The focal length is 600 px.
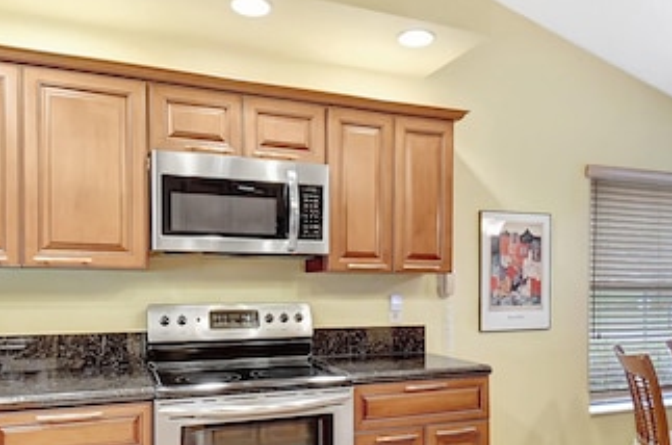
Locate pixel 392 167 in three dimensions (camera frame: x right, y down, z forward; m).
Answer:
(0.29, -0.27, 3.09)

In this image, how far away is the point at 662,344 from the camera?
13.5ft

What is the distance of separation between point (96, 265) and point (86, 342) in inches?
16.8

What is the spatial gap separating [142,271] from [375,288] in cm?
123

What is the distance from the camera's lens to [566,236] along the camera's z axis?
3878mm

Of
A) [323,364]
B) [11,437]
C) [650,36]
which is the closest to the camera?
[11,437]

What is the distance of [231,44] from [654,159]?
2.93m

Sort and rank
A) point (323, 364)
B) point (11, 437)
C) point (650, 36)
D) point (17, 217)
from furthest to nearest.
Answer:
point (650, 36)
point (323, 364)
point (17, 217)
point (11, 437)

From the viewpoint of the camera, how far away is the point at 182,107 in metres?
2.74

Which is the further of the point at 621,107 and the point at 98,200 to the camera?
the point at 621,107

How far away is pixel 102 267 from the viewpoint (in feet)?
8.45

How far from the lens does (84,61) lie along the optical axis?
258 cm

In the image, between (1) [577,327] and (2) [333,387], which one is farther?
(1) [577,327]

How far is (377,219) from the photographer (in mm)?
3046

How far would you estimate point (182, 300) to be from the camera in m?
2.94

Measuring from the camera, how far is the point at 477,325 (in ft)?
11.7

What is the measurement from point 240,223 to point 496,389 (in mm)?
1921

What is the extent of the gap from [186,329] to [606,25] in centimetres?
301

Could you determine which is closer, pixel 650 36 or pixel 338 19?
pixel 338 19

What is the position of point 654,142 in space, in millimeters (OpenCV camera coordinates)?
(2200, -538, 4183)

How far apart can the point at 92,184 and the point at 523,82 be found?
2.61 metres

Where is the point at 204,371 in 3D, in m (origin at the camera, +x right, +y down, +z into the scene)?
(-0.60, 0.69, 2.72)

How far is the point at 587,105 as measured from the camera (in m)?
4.01
